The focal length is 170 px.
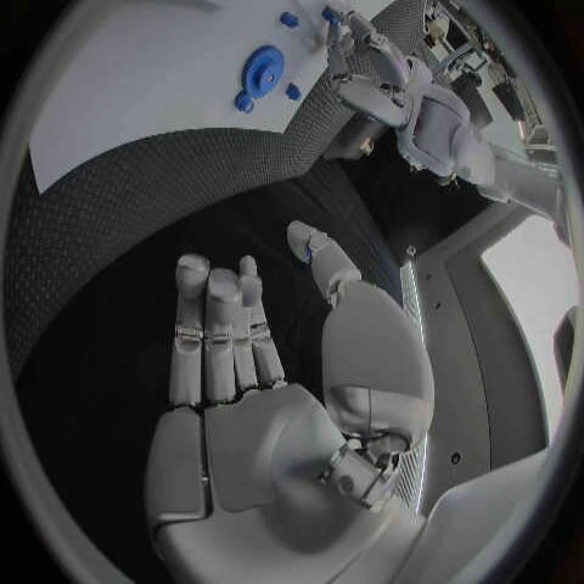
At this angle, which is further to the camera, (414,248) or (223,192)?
(414,248)

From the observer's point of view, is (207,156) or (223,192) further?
(223,192)

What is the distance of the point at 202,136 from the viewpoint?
163 mm

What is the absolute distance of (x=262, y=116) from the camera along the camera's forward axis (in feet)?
0.685

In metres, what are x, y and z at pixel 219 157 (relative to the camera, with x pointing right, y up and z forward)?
(-0.110, 0.175, 0.223)

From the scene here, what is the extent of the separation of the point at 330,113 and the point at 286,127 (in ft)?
0.600

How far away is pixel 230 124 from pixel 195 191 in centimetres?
11.0

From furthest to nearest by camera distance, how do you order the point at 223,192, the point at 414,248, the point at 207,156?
1. the point at 414,248
2. the point at 223,192
3. the point at 207,156

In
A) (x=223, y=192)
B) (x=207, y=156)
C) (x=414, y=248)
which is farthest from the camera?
(x=414, y=248)

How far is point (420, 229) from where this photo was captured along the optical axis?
2.090m

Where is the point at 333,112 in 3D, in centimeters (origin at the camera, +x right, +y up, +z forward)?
(13.6, 41.4, 35.8)

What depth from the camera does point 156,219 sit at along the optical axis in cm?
19.9

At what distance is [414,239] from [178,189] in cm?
312.8

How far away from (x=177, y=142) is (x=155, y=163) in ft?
0.107

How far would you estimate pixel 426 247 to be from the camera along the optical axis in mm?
2186

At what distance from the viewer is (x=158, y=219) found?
0.204 m

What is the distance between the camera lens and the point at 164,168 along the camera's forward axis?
0.494ft

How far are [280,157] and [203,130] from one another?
0.277 metres

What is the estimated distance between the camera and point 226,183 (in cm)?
29.8

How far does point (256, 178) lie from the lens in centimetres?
38.5

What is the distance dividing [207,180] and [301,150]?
337 millimetres

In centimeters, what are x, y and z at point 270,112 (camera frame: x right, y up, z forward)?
(-2.7, 24.1, 21.5)
